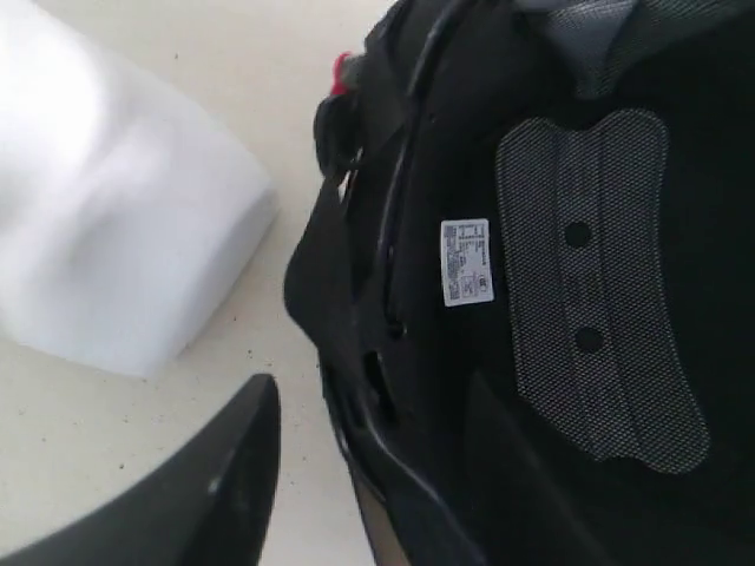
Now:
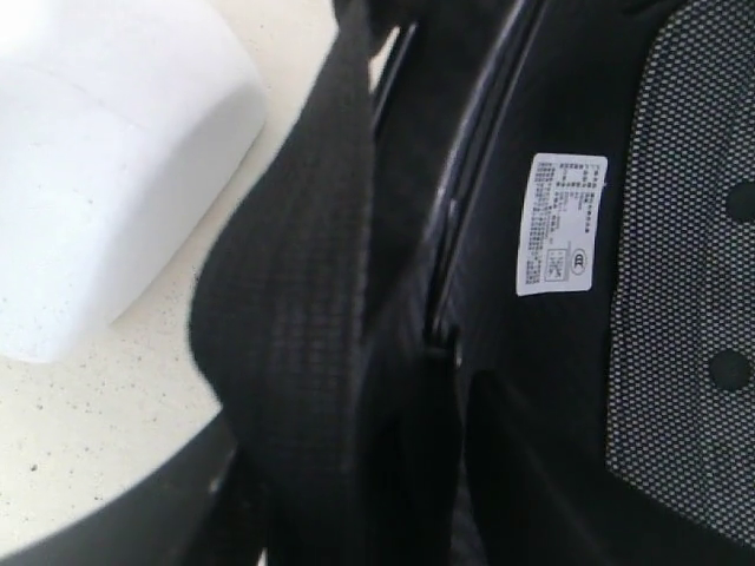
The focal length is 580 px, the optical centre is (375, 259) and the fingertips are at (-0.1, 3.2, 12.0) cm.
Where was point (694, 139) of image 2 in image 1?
[534, 202]
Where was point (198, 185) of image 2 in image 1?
[240, 254]
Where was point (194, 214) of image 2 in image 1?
[235, 275]
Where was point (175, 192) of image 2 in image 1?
[228, 259]
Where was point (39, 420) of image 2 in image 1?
[125, 430]
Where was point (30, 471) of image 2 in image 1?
[119, 469]
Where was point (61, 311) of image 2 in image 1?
[160, 339]
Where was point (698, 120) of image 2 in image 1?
[534, 191]
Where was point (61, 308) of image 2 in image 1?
[160, 337]
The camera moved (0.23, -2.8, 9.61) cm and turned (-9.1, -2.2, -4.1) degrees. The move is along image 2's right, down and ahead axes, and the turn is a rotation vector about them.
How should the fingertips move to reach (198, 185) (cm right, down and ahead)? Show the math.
In image 1: (240, 254)
Lens distortion: small
Corrected for the turn = (240, 254) rotated by (9.1, 2.2, 4.1) degrees = (265, 152)
Shift in x = 265 - 198 = 67 px
Pixels from centre = 265 - 375 = -110 px
Depth = (focal length * move right - pixels from centre * move ahead) / shift = (580 * 0.23 - (-110) * 9.61) / 67 = (133.4 - (-1057.1)) / 67 = 1190.5 / 67 = 17.8 cm
Right of the camera = (x - centre x) * depth / focal length = (198 - 375) * 17.8 / 580 = -5.4 cm
Down from the camera = (y - centre y) * depth / focal length = (185 - 259) * 17.8 / 580 = -2.3 cm
From the fingertips = (right, down, depth) - fingertips = (-5.4, -2.3, 17.8) - (-0.1, 3.2, 12.0) = (-5.3, -5.5, 5.8) cm
If I closed now, would that point be between the fingertips? no
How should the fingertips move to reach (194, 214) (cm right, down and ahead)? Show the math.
In image 1: (235, 275)
Lens distortion: small
Corrected for the turn = (235, 275) rotated by (9.1, 2.2, 4.1) degrees = (260, 173)
Shift in x = 260 - 194 = 66 px
Pixels from centre = 260 - 375 = -115 px
Depth = (focal length * move right - pixels from centre * move ahead) / shift = (580 * 0.23 - (-115) * 9.61) / 66 = (133.4 - (-1105.15)) / 66 = 1238.55 / 66 = 18.8 cm
Right of the camera = (x - centre x) * depth / focal length = (194 - 375) * 18.8 / 580 = -5.9 cm
Down from the camera = (y - centre y) * depth / focal length = (214 - 259) * 18.8 / 580 = -1.5 cm
From the fingertips = (right, down, depth) - fingertips = (-5.9, -1.5, 18.8) - (-0.1, 3.2, 12.0) = (-5.8, -4.7, 6.8) cm
If I closed now, would that point be between the fingertips? no
